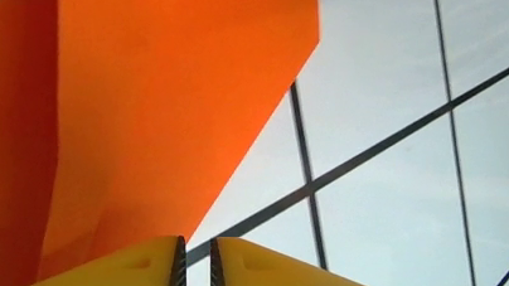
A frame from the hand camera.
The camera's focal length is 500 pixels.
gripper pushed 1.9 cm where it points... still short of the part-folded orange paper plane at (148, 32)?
Yes.
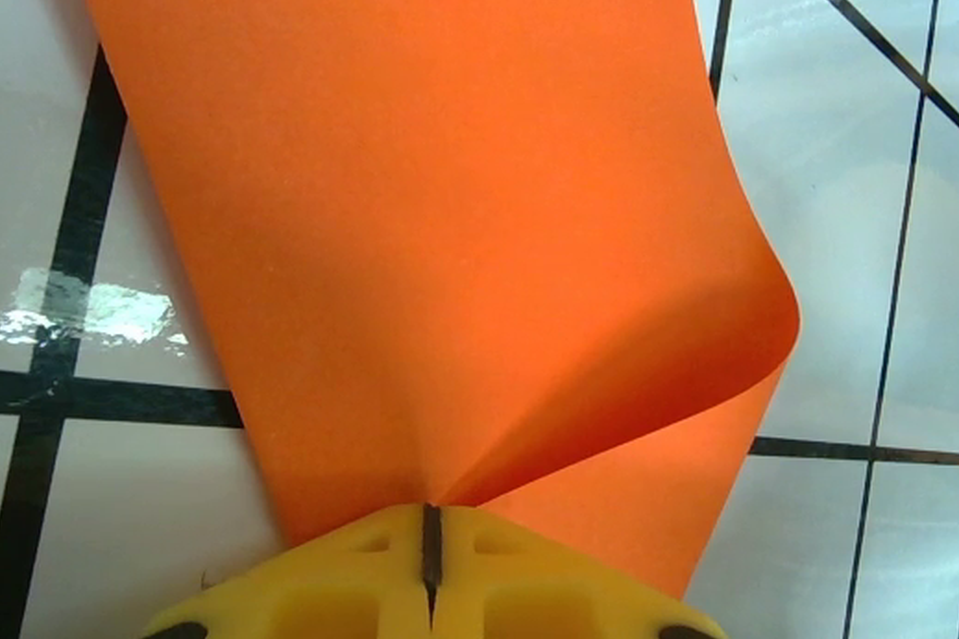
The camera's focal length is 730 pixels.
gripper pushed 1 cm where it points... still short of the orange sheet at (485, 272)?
Yes.
